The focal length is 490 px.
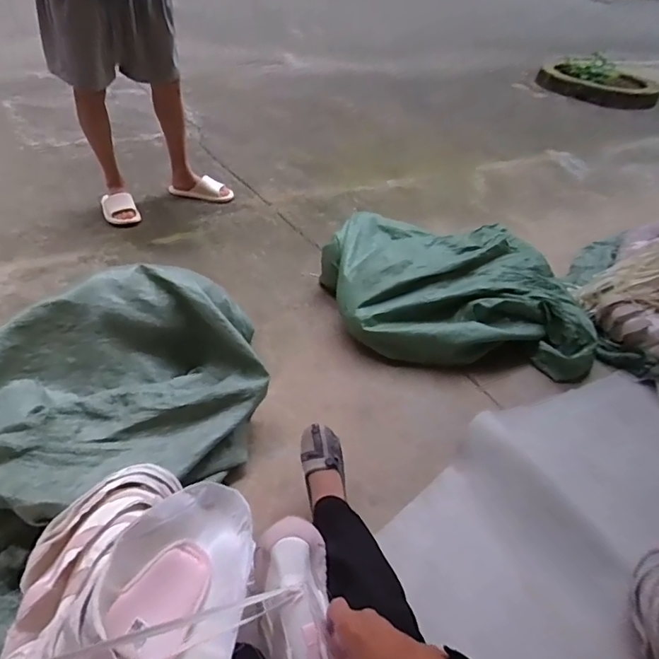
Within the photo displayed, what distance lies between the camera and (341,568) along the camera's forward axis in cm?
70.3

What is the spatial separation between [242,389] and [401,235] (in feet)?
2.87

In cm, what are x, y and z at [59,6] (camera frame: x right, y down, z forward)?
(-84.2, -101.0, 152.0)

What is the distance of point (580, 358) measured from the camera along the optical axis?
1472mm

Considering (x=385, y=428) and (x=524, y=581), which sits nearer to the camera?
(x=524, y=581)

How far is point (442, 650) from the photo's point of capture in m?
0.46

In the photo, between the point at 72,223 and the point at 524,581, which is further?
the point at 72,223

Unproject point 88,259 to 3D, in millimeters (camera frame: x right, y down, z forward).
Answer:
(-913, -267, 1846)

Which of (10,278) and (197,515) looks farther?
(10,278)

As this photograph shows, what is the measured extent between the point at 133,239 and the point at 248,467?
4.004 feet

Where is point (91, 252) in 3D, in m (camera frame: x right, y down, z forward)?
(-0.918, -0.296, 1.877)

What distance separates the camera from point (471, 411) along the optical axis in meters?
1.40

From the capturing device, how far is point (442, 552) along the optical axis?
0.98 meters

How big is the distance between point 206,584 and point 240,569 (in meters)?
0.04

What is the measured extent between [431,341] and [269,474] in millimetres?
604

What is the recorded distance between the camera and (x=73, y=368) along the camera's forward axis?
1.03 m

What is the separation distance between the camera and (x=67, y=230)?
1.93 meters

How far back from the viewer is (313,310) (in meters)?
1.63

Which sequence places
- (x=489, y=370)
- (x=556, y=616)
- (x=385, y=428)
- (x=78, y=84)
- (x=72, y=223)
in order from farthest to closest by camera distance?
(x=72, y=223) > (x=78, y=84) > (x=489, y=370) > (x=385, y=428) > (x=556, y=616)

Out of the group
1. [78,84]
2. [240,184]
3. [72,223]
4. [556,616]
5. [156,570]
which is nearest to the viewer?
[156,570]

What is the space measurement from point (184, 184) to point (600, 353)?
1835 millimetres

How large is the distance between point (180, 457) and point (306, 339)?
0.72 metres

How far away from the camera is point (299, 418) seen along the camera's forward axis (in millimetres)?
1263
